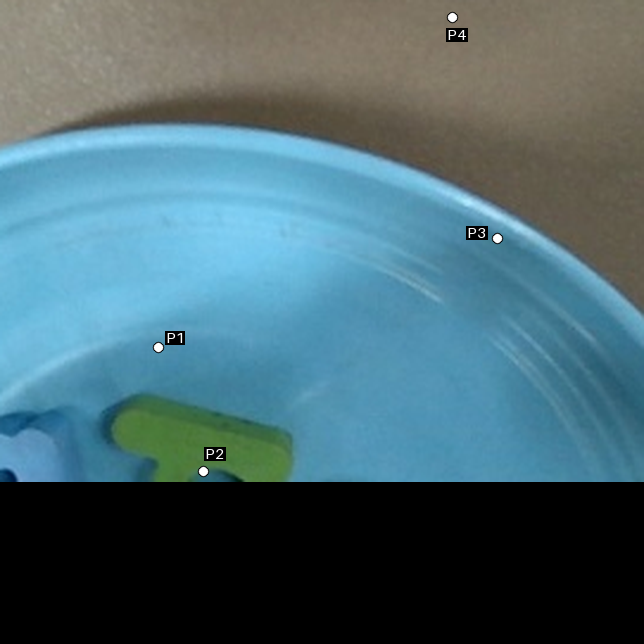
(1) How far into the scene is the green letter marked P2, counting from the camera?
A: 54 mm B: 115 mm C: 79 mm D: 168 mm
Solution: D
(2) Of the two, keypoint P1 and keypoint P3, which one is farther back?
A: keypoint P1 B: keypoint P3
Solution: A
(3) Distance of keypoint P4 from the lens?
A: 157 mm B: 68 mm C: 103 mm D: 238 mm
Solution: A
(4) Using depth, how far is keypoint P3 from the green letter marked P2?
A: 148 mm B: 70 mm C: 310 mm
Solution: B
